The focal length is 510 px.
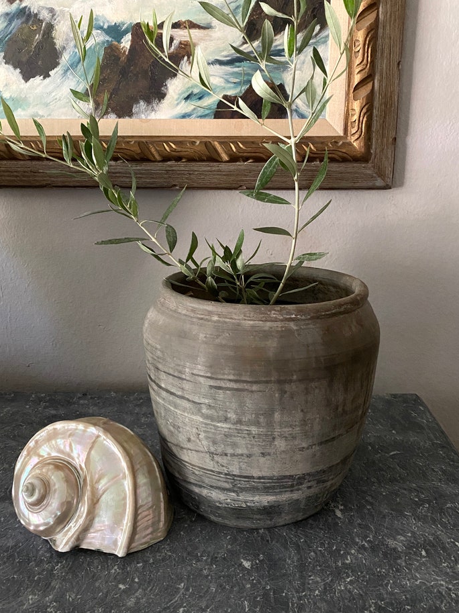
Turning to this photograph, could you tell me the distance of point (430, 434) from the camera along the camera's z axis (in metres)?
0.66

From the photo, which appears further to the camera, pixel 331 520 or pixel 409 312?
pixel 409 312

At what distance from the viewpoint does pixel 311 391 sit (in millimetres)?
433

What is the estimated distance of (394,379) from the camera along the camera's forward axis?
0.79 meters

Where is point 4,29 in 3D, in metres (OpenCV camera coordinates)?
(-0.28, -0.35, 0.63)

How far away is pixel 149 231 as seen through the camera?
71 cm

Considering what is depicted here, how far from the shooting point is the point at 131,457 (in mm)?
473

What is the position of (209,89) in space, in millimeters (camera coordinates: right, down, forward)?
(-19, -203, 474)

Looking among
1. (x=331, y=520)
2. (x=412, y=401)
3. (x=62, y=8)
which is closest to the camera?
(x=331, y=520)

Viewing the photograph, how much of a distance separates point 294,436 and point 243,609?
0.46 ft

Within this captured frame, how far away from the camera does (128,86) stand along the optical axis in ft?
2.12

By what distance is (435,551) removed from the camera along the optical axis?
471 mm

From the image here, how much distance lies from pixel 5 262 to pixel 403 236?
1.88ft

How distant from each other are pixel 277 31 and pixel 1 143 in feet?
1.24

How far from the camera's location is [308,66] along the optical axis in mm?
632

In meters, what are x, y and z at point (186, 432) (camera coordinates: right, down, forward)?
(-0.04, 0.11, 0.46)

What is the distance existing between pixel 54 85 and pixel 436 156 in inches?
20.1

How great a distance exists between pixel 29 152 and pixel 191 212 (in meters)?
0.23

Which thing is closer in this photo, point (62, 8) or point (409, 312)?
point (62, 8)

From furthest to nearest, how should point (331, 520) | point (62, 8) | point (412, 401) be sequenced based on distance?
point (412, 401)
point (62, 8)
point (331, 520)

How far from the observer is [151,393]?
0.50 m

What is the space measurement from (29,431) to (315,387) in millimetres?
406

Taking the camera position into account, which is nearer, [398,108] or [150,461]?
[150,461]
